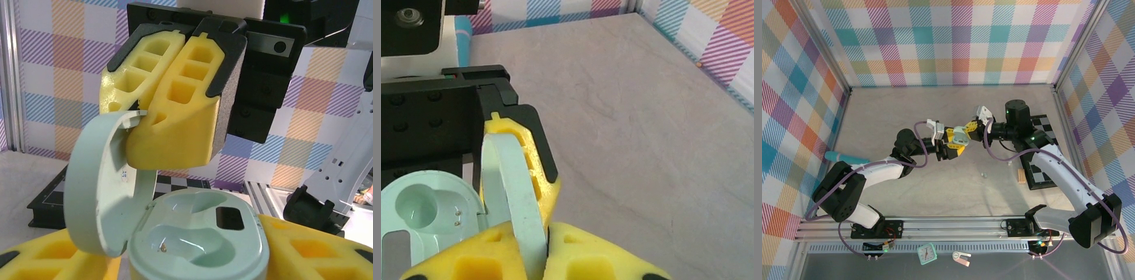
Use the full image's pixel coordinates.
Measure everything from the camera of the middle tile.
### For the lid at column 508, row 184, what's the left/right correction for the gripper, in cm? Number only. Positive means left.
+0.7

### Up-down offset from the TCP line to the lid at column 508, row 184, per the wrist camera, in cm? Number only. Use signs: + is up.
+2.0

